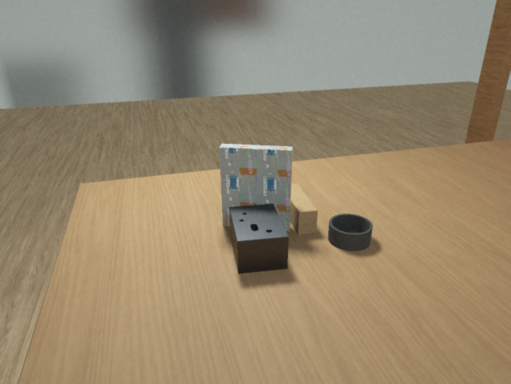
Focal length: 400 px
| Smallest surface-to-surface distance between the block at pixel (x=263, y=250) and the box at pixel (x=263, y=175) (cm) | 0.6 cm |
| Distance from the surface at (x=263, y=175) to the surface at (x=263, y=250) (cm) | 12.0 cm |
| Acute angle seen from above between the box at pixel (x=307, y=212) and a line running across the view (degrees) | 78° |
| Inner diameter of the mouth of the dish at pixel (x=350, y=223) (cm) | 5.4 cm |
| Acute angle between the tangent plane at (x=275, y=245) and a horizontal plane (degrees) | 90° |
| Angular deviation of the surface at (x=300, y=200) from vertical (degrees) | 90° |
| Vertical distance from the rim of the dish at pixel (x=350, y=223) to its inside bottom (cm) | 2.5 cm |
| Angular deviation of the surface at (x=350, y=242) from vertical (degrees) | 1° |
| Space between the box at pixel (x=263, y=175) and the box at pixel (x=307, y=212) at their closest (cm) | 0.4 cm |
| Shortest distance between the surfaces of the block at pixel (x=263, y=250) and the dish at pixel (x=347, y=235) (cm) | 7.4 cm |
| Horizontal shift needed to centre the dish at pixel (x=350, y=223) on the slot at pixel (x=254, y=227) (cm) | 14.5 cm |
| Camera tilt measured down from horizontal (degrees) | 25° |
